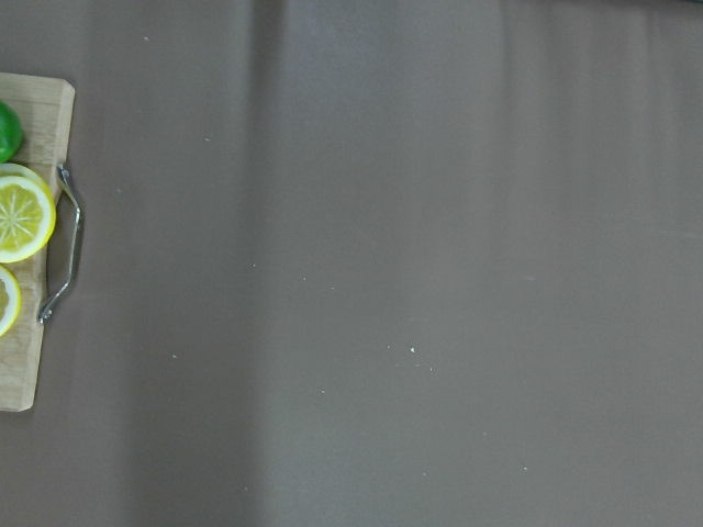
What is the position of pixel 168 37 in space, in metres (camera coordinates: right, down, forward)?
(-0.143, -0.174, 0.393)

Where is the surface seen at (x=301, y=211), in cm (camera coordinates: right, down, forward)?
(-3.9, -3.9, 39.0)

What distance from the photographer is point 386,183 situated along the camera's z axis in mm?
396

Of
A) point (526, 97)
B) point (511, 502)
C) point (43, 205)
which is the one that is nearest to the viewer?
point (43, 205)

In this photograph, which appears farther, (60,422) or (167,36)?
(167,36)

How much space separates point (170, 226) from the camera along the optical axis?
0.382m

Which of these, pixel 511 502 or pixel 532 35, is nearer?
pixel 511 502

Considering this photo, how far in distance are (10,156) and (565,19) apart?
1.418 ft

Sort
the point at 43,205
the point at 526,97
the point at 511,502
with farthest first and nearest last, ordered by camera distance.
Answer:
the point at 526,97 → the point at 511,502 → the point at 43,205

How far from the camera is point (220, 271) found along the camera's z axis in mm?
382

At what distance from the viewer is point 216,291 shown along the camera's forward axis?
0.381 meters

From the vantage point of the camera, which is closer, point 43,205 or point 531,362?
point 43,205

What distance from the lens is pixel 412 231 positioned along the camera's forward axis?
39.4cm

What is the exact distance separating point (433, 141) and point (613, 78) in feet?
0.527

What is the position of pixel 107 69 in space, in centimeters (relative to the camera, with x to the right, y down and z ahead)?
(-18.8, -14.7, 38.8)

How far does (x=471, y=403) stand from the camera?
38.7cm

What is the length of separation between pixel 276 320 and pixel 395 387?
0.104 metres

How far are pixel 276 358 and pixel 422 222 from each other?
0.153 metres

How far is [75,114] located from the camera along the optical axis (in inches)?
15.12

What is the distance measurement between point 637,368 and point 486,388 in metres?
0.123

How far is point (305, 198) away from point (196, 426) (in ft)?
0.617

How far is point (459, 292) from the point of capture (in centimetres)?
39.3

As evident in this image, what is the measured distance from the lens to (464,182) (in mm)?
400
